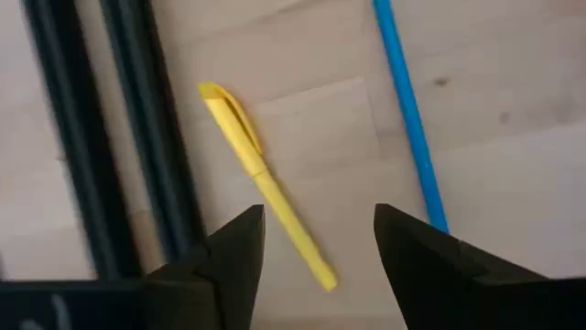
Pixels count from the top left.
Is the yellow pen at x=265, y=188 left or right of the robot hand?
Left.
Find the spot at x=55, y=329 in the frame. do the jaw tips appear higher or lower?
Higher.
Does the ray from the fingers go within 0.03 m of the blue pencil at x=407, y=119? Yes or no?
No.
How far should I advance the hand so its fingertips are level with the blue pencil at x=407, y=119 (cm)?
About 4.8 cm.
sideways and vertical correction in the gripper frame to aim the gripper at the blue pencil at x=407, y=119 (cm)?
4.5 cm to the right; 2.8 cm up.
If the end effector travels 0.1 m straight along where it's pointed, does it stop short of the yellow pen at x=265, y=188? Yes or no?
No.
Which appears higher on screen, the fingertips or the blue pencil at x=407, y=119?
The blue pencil at x=407, y=119.
